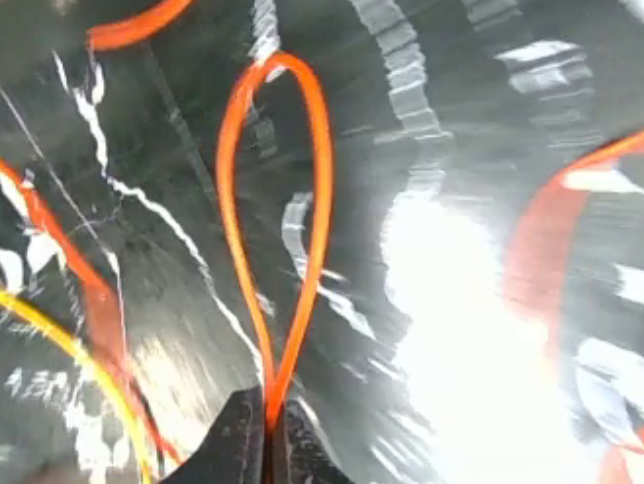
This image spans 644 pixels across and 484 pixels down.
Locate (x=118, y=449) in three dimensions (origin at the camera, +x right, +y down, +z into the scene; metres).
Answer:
(-0.059, 0.060, 0.215)

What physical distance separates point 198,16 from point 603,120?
10.9 cm

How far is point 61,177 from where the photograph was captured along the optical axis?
0.685 feet

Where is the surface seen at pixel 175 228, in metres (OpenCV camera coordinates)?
(-0.040, -0.004, 0.210)

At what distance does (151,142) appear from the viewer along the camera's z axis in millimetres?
208

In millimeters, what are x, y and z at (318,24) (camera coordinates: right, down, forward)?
(-1, -56, 205)

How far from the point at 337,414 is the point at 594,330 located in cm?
7.4

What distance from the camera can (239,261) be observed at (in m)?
0.210

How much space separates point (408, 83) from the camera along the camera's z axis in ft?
0.675

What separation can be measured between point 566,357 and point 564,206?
0.041 metres

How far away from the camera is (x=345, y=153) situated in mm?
207

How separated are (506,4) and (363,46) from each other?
0.038m

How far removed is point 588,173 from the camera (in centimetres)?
20.7

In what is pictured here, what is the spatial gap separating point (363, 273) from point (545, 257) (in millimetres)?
49

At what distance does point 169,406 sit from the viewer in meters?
0.214

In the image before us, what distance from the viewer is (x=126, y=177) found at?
0.684ft

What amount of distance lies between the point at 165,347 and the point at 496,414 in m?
0.095

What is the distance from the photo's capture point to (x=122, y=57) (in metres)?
0.206
